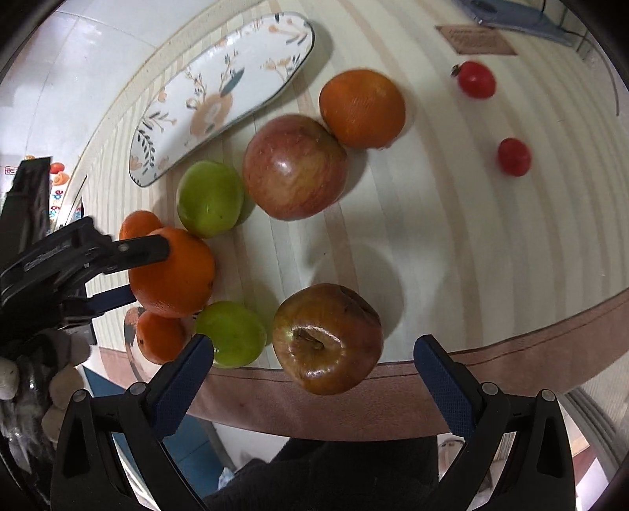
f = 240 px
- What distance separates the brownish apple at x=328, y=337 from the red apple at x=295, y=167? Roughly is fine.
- approx 3 inches
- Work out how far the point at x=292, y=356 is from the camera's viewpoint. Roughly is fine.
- Somewhere near 5 inches.
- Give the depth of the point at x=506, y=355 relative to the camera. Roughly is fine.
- Its depth is about 5 inches.
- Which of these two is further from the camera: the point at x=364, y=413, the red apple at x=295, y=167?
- The point at x=364, y=413.
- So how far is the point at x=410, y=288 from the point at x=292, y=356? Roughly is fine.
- Roughly 3 inches.
